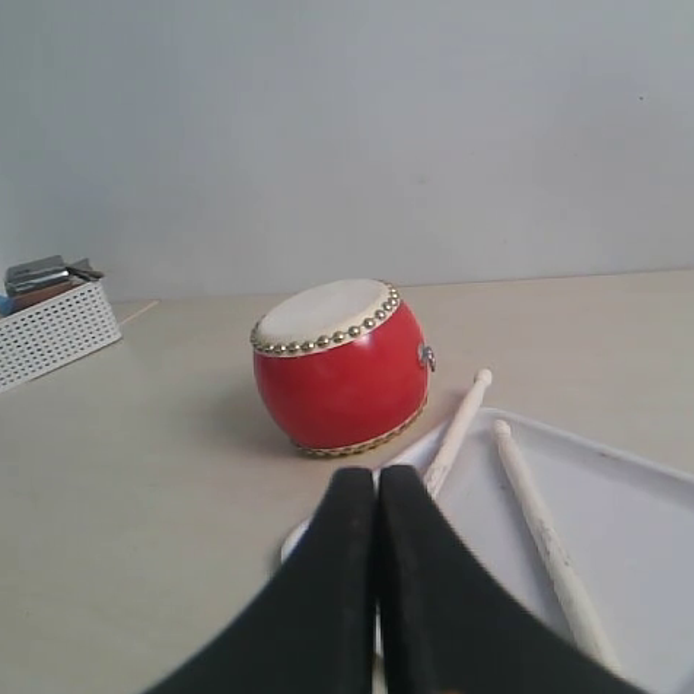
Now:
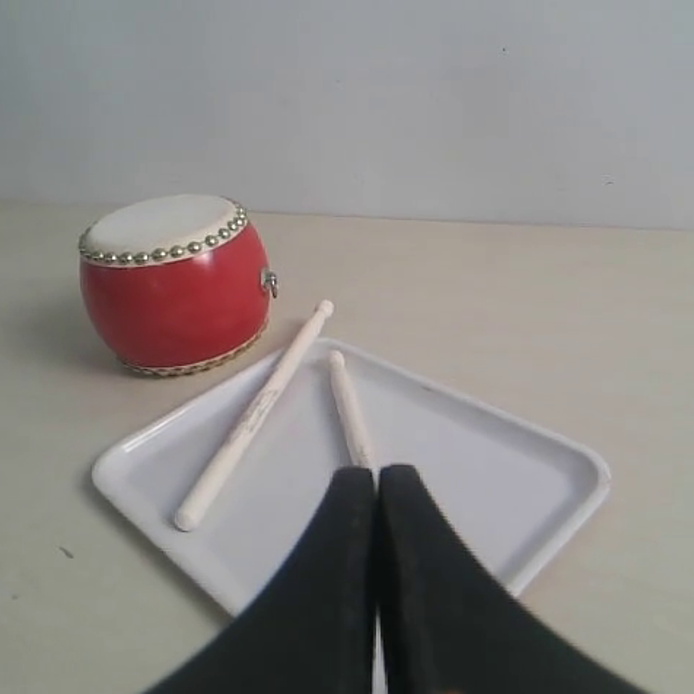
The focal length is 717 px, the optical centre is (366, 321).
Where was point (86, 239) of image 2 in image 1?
[257, 333]
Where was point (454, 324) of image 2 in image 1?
[622, 383]
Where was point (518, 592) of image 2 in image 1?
out of view
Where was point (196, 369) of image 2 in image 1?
[364, 448]
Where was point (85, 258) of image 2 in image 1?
[257, 351]
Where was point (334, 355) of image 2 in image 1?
[499, 424]
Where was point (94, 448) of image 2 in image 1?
[279, 530]
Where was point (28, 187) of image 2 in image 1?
[197, 286]
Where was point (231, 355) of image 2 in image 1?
[396, 431]
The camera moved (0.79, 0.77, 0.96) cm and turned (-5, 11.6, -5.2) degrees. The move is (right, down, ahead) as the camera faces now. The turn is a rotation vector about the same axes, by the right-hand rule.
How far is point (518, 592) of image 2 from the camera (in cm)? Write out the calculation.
Same point in image 1: out of view, so can't triangulate
Depth by eye ≈ 32.7 cm
